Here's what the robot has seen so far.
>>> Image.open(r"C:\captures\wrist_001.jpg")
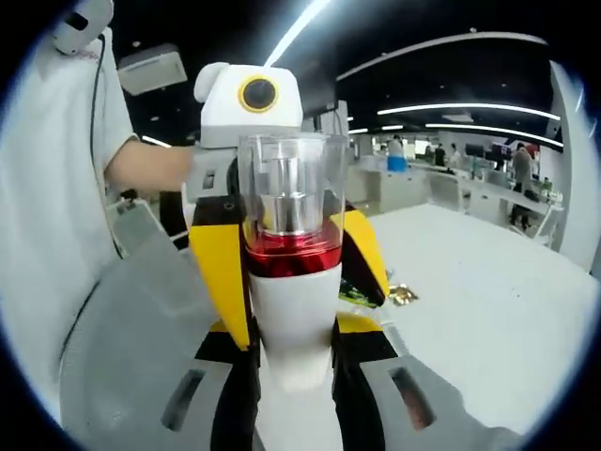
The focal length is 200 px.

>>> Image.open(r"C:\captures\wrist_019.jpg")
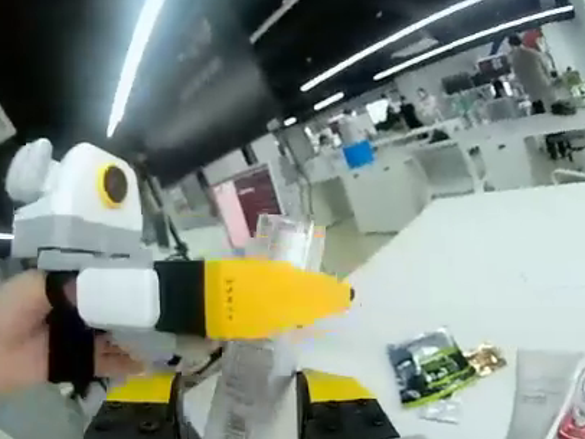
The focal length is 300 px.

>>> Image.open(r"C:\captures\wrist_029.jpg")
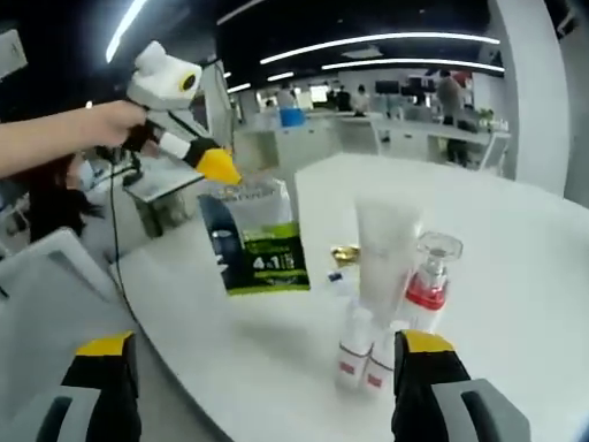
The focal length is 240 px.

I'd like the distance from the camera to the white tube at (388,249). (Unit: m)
0.203 meters

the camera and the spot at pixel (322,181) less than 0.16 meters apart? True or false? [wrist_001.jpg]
true

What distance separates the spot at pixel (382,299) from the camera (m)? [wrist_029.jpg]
0.221 meters

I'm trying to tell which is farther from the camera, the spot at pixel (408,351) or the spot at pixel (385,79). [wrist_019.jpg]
the spot at pixel (385,79)

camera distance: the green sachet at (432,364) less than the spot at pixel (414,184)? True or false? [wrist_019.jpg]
true

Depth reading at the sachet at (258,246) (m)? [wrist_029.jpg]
0.282 meters

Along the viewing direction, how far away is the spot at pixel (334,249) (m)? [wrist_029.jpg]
0.478 meters

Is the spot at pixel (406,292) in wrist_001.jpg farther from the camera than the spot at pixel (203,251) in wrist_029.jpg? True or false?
false

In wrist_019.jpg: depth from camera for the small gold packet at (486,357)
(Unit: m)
0.367 meters

